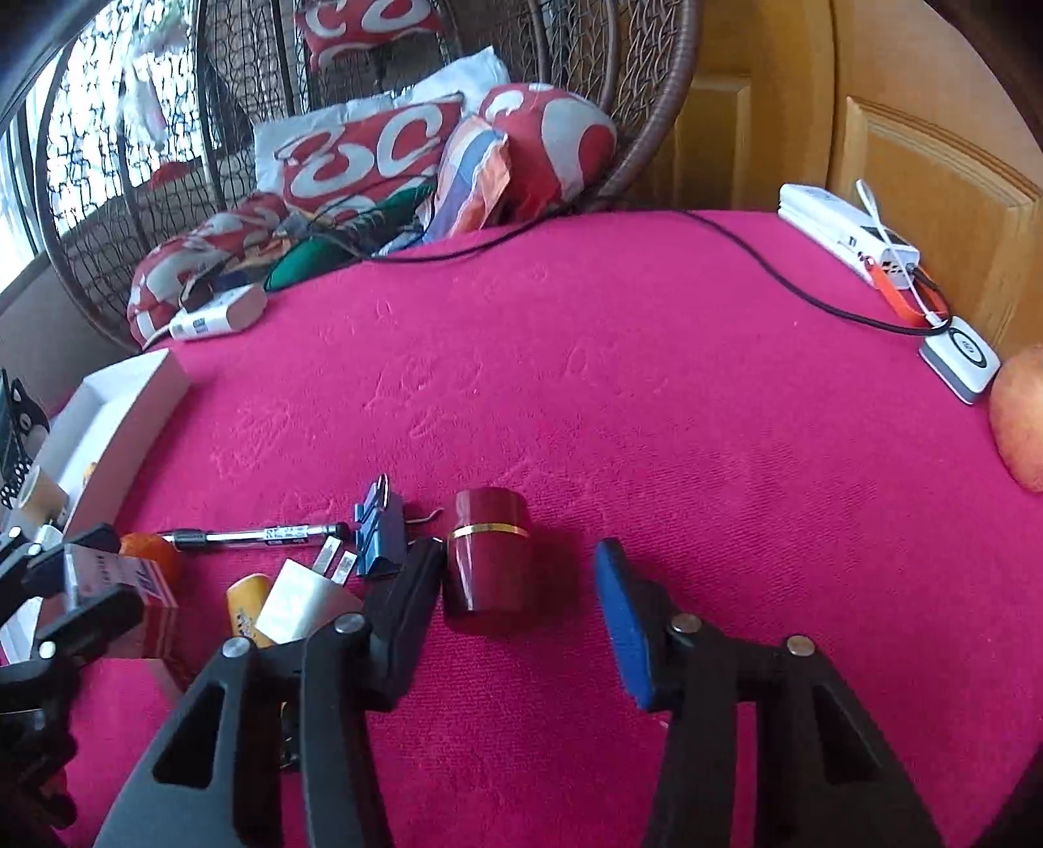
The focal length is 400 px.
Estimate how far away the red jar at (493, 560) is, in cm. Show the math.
True size ≈ 2.4 cm
Endpoints: (449, 559), (531, 562)
Size in pixels = √((531 - 449)² + (562 - 559)²) = 82 px
Distance = focal length × true size / size in pixels = 400 × 2.4 / 82 = 11.7 cm
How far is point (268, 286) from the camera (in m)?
0.399
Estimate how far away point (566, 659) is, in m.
0.111
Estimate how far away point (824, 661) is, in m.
0.057
